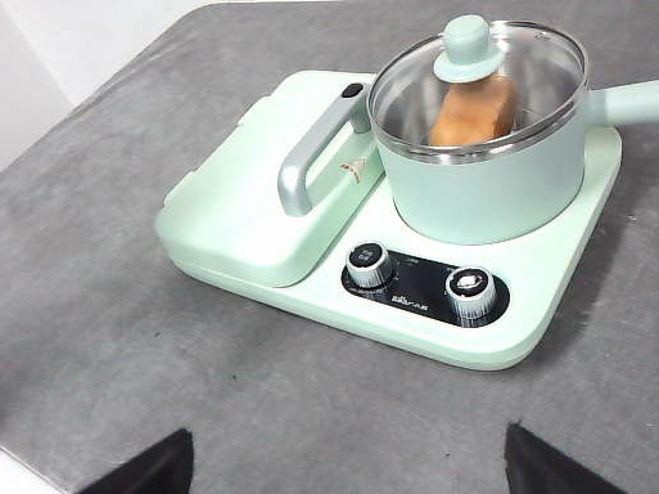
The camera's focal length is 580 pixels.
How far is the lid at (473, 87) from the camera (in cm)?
39.4
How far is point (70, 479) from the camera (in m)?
0.480
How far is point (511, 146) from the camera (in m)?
0.374
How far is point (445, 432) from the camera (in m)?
0.413
